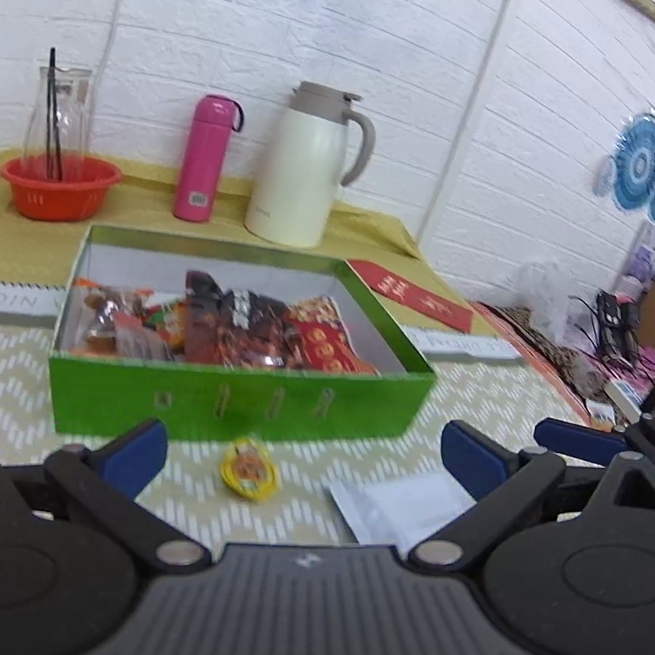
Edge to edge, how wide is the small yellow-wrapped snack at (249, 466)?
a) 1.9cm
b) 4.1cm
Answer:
b) 4.1cm
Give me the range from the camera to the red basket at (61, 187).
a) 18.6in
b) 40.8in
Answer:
a) 18.6in
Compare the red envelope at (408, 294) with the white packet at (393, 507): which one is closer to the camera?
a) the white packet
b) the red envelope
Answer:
a) the white packet
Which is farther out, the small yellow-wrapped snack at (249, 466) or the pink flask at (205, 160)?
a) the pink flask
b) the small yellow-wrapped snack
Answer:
a) the pink flask
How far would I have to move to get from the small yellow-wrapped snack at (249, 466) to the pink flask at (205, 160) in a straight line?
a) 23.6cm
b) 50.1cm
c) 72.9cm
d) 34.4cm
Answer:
b) 50.1cm
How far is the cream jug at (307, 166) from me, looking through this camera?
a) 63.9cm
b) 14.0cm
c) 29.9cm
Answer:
a) 63.9cm
